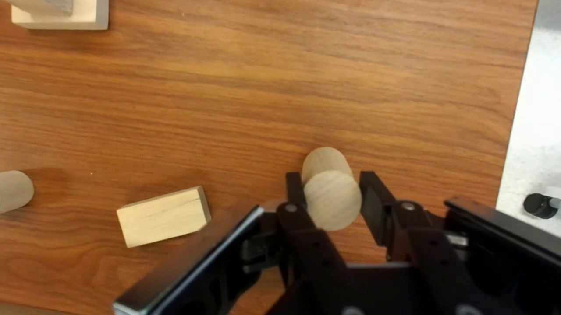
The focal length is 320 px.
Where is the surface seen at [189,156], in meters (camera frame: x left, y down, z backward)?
(0.070, -0.001, -0.246)

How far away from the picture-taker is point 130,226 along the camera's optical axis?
0.774ft

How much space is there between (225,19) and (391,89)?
0.132 m

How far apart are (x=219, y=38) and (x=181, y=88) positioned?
1.84 inches

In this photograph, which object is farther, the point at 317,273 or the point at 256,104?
the point at 256,104

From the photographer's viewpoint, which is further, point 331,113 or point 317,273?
point 331,113

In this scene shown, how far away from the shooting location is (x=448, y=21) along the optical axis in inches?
9.03

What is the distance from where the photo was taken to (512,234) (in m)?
0.103

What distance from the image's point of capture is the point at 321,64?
23.6cm

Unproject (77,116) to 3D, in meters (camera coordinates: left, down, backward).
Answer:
(0.157, -0.033, -0.248)

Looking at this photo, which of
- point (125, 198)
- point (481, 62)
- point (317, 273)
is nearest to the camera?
point (317, 273)

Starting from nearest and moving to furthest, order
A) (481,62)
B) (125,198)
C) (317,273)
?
(317,273) → (481,62) → (125,198)

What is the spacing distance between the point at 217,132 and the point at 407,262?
0.181m

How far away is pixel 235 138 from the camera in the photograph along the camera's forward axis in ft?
0.799

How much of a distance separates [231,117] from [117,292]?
169 millimetres

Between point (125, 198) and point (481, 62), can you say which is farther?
point (125, 198)

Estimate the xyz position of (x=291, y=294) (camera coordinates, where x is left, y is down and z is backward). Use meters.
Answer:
(-0.003, 0.036, -0.086)

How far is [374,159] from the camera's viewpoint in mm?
241

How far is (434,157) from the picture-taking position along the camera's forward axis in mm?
239

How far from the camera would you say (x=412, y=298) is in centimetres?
8.2

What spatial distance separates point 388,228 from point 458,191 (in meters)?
0.168

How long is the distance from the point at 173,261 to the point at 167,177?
0.165 meters

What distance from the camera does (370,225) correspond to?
115 mm
